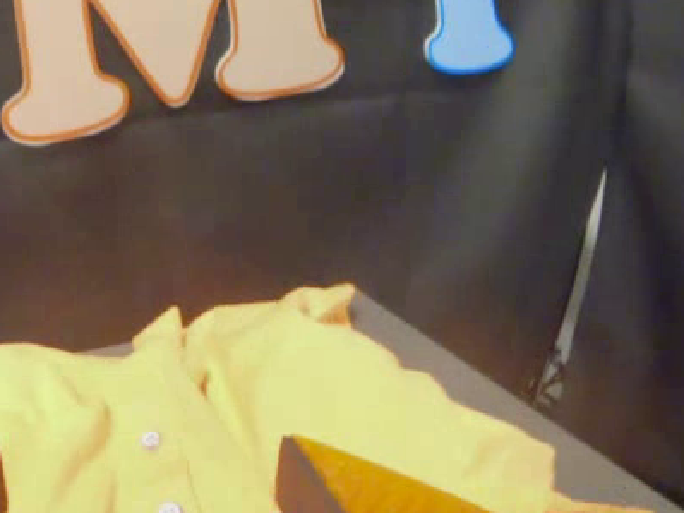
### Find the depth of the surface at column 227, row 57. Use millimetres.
Around 467 millimetres.

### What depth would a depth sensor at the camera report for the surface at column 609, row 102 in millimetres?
Around 848 millimetres.

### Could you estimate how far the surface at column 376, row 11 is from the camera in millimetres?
Around 546 millimetres.

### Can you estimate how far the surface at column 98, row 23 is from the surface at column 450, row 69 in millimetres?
Around 408 millimetres.

